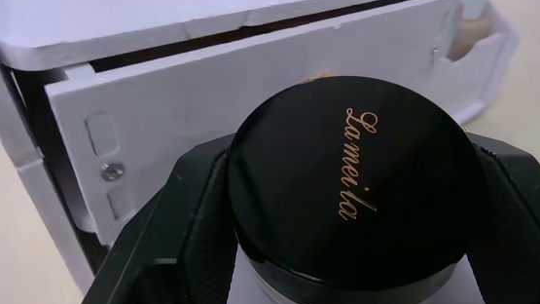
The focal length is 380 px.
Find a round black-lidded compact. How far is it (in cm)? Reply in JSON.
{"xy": [355, 182], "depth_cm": 7.2}
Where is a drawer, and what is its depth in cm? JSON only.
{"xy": [137, 115], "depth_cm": 9.6}
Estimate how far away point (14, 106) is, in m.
0.09
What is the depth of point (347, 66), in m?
0.14
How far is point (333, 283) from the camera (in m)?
0.06
